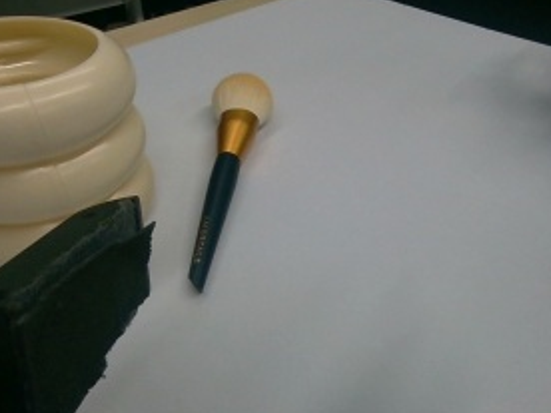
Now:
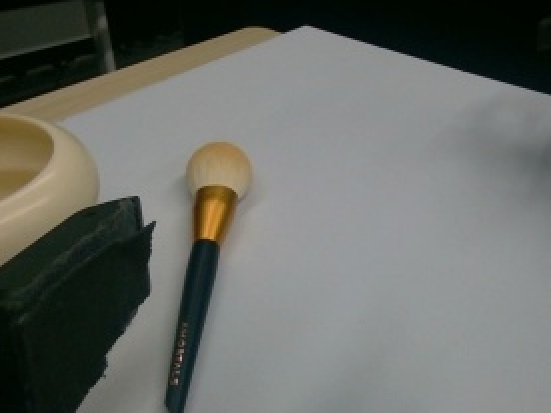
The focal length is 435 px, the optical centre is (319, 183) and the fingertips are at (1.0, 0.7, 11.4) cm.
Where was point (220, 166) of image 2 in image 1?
[244, 93]
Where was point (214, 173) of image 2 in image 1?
[238, 98]
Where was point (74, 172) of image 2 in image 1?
[115, 72]
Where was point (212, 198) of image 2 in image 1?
[236, 119]
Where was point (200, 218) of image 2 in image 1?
[224, 135]
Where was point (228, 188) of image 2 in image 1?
[251, 112]
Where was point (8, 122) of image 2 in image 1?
[60, 28]
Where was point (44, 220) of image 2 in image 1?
[91, 100]
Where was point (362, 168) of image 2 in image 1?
[379, 108]
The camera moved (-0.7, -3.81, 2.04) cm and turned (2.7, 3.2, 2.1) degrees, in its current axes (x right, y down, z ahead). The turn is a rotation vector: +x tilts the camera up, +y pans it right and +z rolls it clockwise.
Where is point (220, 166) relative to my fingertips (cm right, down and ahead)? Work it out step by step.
Match in image 1: (244, 93)
Lens distortion: small
Corrected for the turn = (244, 93) rotated by (-2.7, -3.2, -2.1) degrees = (217, 117)
Disparity in y = 117 − 166 = -49 px
Pixels from centre = 117 − 183 = -66 px
Depth = (focal length × move down − pixels from centre × move ahead) ÷ disparity = (435 × (-3.81) − (-66) × 2.04) ÷ (-49) = (-1657.35 − (-134.64)) ÷ (-49) = -1522.71 ÷ (-49) = 31.1 cm
Right of the camera = (x − centre x) × depth ÷ focal length = (220 − 319) × 31.1 ÷ 435 = -7.1 cm
Down from the camera = (y − centre y) × depth ÷ focal length = (166 − 183) × 31.1 ÷ 435 = -1.2 cm
From the fingertips = (right, down, depth) − fingertips = (-7.1, -1.2, 31.1) − (1.0, 0.7, 11.4) = (-8.1, -1.9, 19.7) cm
Between the fingers? no
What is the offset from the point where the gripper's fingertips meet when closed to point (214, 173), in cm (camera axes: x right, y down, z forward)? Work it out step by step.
Match in image 1: (238, 98)
Lens distortion: small
Corrected for the turn = (238, 98) rotated by (-2.7, -3.2, -2.1) degrees = (211, 122)
Disparity in y = 122 − 173 = -51 px
Pixels from centre = 122 − 183 = -61 px
Depth = (focal length × move down − pixels from centre × move ahead) ÷ disparity = (435 × (-3.81) − (-61) × 2.04) ÷ (-51) = (-1657.35 − (-124.44)) ÷ (-51) = -1532.91 ÷ (-51) = 30.1 cm
Right of the camera = (x − centre x) × depth ÷ focal length = (214 − 319) × 30.1 ÷ 435 = -7.3 cm
Down from the camera = (y − centre y) × depth ÷ focal length = (173 − 183) × 30.1 ÷ 435 = -0.7 cm
From the fingertips = (right, down, depth) − fingertips = (-7.3, -0.7, 30.1) − (1.0, 0.7, 11.4) = (-8.3, -1.4, 18.7) cm
Between the fingers? no
